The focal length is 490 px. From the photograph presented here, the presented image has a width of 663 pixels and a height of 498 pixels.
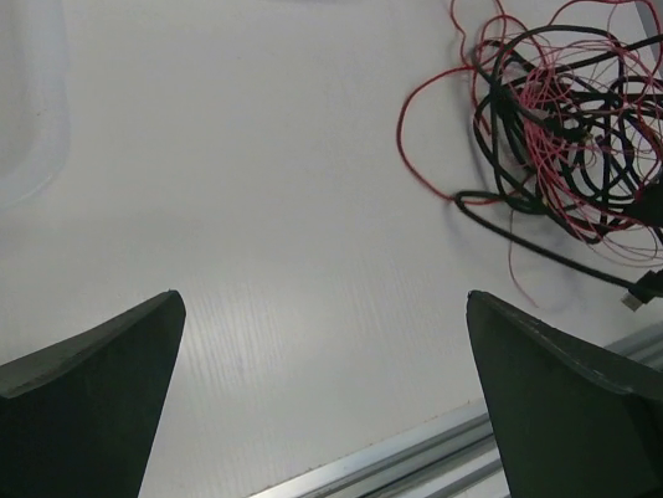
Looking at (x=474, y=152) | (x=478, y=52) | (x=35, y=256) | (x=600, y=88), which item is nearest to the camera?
(x=35, y=256)

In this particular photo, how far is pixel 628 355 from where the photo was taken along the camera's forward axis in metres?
0.532

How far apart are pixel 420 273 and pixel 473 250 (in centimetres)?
6.9

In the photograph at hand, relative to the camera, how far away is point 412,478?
36.6 cm

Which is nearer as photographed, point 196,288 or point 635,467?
point 635,467

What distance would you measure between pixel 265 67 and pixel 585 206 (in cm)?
35.1

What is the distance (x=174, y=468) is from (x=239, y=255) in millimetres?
138

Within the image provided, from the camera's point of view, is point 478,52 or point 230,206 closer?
point 230,206

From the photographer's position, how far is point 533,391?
0.103m

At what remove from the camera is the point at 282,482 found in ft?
1.040

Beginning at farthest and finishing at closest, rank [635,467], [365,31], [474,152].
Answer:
1. [474,152]
2. [365,31]
3. [635,467]

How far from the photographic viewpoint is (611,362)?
0.090 m

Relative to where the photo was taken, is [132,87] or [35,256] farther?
[132,87]

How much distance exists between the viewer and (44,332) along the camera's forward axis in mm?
270

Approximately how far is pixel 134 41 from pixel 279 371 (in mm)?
249

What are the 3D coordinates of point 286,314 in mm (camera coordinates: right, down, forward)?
(-32, 46, 344)

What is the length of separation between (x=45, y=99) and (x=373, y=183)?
10.17 inches

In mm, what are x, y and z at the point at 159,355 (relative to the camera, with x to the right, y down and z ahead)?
(-46, 28, 129)

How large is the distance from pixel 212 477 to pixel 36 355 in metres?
0.235

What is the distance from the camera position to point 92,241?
29.3 centimetres

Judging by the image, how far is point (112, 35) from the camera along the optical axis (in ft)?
1.071

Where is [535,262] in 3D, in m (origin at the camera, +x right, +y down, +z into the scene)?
(0.203, 0.014, 0.485)

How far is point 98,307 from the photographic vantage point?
0.939 feet
